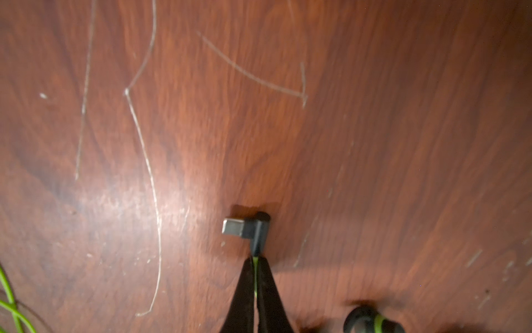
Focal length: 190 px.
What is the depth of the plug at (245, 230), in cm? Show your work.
Physical size ≈ 2.1 cm
Opposite edges: (223, 225), (266, 236)
Size in the image = √((266 − 223)² + (236 − 225)²) = 44 px
Depth = focal length × physical size ÷ size in the image = 190 × 2.1 ÷ 44 = 9.1 cm
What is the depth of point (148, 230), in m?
0.088
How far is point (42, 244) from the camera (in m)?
0.090
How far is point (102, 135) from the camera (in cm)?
7.4
